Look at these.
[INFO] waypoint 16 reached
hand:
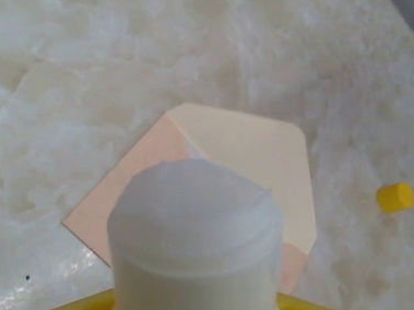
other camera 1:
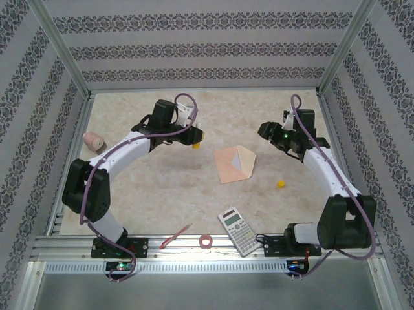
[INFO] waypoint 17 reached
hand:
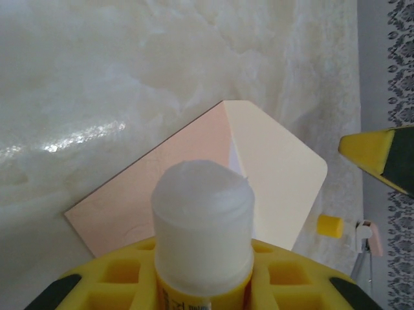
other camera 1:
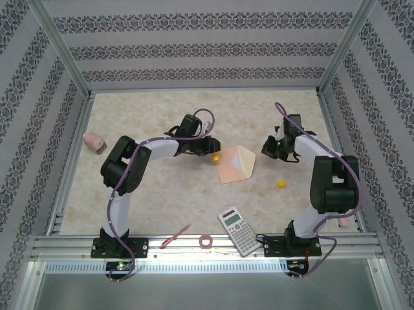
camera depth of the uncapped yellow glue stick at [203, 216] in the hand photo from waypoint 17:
5.2 centimeters
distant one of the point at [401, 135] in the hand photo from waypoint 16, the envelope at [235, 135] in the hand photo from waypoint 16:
the point at [401, 135] in the hand photo from waypoint 16
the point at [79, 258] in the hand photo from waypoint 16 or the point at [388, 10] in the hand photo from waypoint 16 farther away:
the point at [388, 10] in the hand photo from waypoint 16
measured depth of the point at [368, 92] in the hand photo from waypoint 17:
51.1 centimeters
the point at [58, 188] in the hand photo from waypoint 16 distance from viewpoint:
25.9 centimeters
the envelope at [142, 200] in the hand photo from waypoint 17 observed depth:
12.4 centimeters
